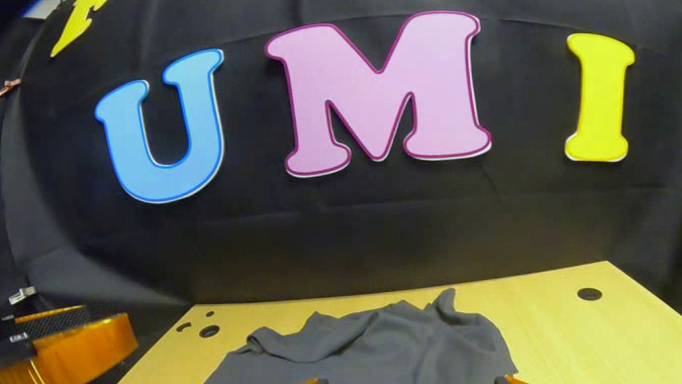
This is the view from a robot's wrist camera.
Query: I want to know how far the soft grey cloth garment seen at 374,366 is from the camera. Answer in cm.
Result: around 42.0 cm
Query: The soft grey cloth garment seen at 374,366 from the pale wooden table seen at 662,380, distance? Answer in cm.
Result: around 44.5 cm
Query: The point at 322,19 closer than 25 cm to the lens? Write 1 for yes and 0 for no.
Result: 0
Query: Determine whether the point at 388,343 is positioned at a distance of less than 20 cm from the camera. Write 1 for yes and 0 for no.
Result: 0
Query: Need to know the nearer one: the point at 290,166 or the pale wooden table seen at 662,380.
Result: the pale wooden table seen at 662,380
